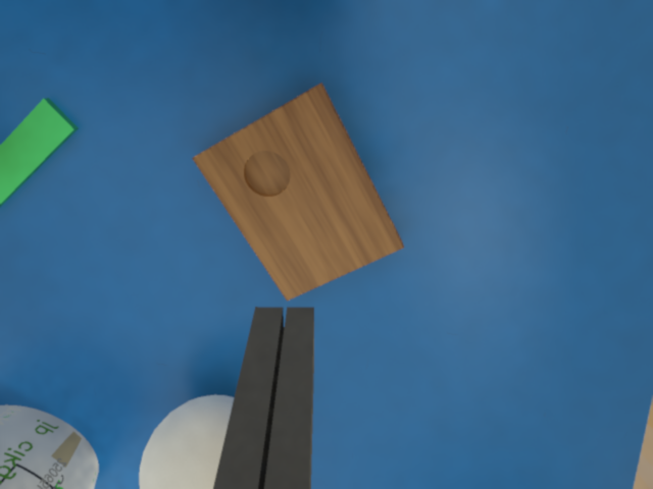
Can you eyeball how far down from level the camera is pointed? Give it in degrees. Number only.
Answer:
66
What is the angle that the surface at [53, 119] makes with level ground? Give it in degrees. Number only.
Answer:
0
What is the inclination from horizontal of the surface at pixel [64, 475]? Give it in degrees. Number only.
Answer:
82
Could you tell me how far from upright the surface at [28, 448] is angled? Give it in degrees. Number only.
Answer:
8
